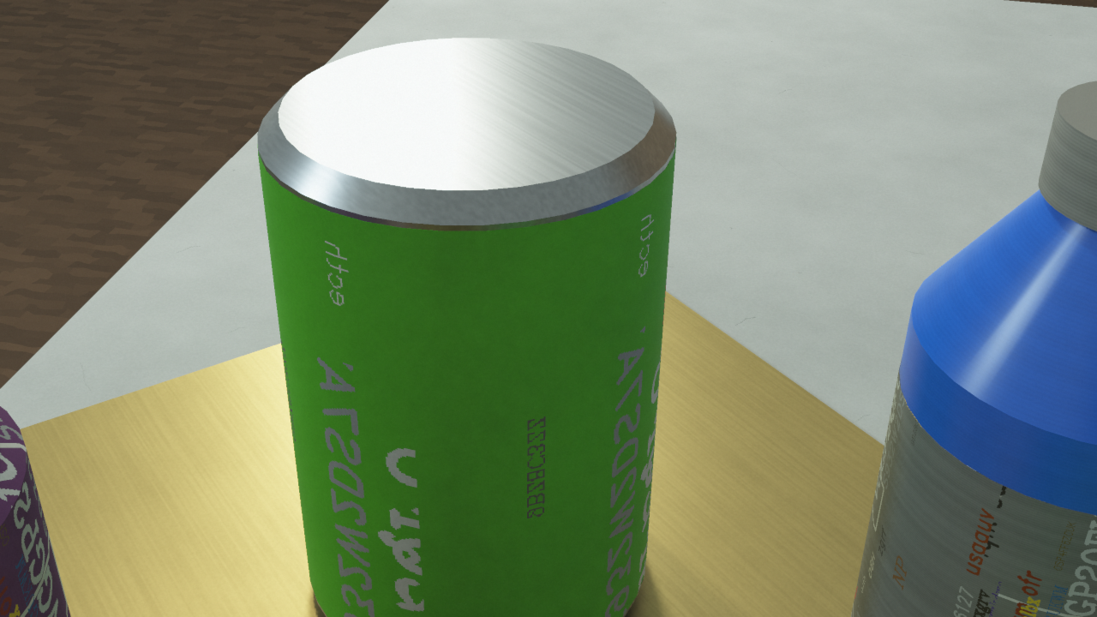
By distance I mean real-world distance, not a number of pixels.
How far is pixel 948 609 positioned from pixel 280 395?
18.7 centimetres

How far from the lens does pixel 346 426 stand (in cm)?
22.5

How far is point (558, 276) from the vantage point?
0.673 ft

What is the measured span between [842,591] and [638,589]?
0.046 meters

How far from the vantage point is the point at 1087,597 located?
0.197m

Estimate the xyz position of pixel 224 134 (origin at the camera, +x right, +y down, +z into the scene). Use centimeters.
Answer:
(-56.3, -30.3, 221.2)

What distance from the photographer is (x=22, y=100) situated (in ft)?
7.620

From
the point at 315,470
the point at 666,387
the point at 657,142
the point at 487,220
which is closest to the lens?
the point at 487,220

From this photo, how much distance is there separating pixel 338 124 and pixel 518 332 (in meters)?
0.048

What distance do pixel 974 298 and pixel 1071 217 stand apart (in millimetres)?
20

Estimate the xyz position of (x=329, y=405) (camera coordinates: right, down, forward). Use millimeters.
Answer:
(-39, 17, 225)

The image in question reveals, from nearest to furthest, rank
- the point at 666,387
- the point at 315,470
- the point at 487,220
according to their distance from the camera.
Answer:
1. the point at 487,220
2. the point at 315,470
3. the point at 666,387

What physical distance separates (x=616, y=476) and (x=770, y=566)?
64 mm

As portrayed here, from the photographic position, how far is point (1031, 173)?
18.04 inches

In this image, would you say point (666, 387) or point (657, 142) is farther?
point (666, 387)

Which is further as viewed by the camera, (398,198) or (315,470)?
(315,470)

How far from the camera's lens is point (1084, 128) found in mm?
182

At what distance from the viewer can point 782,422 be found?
0.329 m

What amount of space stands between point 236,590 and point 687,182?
0.765 ft

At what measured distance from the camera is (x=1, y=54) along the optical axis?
98.88 inches

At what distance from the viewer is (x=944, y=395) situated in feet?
0.650

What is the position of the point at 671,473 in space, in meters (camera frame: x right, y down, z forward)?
(0.030, 0.040, 0.311)
